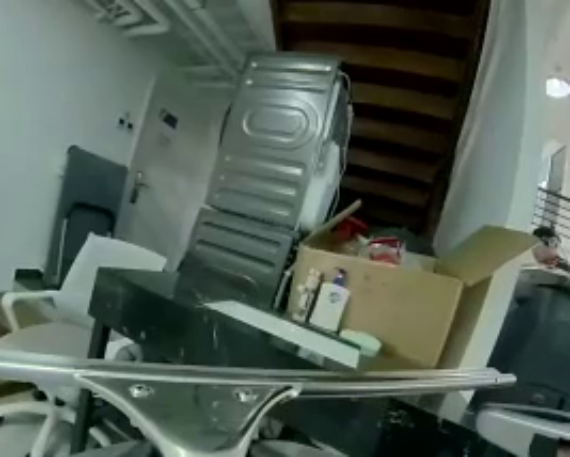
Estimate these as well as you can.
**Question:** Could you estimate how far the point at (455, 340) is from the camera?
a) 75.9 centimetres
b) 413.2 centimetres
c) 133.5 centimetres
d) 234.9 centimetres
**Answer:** c

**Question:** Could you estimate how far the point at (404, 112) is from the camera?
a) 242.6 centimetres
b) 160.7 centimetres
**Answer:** a

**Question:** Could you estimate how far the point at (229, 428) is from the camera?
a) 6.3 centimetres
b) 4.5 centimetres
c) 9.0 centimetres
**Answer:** c

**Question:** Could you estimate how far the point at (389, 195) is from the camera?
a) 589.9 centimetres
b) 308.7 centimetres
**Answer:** b

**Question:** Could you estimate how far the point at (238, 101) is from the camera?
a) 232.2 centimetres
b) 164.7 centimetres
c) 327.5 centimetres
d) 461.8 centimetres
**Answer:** b

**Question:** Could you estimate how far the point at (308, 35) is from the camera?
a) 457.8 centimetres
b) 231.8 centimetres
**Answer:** b

